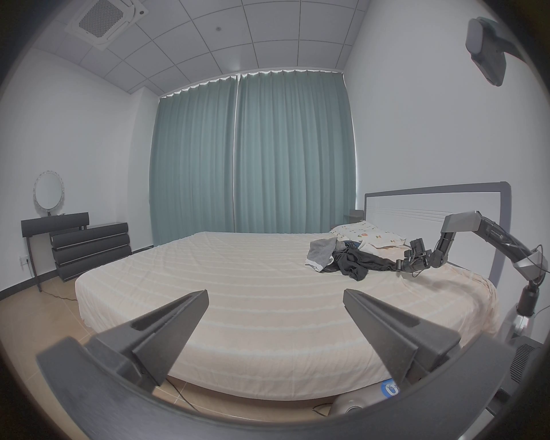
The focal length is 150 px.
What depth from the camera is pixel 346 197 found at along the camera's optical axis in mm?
1934

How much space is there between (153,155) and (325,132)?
2879mm

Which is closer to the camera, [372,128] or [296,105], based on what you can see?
[372,128]

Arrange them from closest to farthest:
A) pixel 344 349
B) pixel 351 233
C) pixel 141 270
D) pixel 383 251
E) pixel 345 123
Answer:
1. pixel 344 349
2. pixel 141 270
3. pixel 383 251
4. pixel 351 233
5. pixel 345 123

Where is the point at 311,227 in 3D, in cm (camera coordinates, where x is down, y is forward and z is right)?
(10.1, 200.3, 51.0)

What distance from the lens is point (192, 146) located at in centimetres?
200.3

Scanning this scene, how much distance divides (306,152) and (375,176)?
944 mm

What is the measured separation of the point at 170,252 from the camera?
3.060 ft

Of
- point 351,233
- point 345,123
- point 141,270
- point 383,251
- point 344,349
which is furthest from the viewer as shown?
point 345,123

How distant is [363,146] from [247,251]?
5.935 ft

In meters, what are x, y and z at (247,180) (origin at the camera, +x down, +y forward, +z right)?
(-0.547, 1.999, -0.376)

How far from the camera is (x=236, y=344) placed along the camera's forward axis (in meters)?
0.30

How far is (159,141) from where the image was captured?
2.03 meters

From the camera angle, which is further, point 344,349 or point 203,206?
point 203,206

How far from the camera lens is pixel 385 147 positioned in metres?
1.14

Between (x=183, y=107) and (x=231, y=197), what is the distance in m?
1.88

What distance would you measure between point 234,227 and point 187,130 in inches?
69.95

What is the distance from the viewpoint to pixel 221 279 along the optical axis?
63.0 centimetres

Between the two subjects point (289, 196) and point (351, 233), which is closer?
point (351, 233)

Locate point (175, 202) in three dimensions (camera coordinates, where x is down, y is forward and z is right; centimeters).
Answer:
(-27.4, 212.1, -159.3)

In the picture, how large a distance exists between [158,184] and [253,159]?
1.72 meters

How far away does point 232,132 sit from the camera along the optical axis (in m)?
1.93

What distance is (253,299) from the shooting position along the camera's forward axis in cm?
49.3
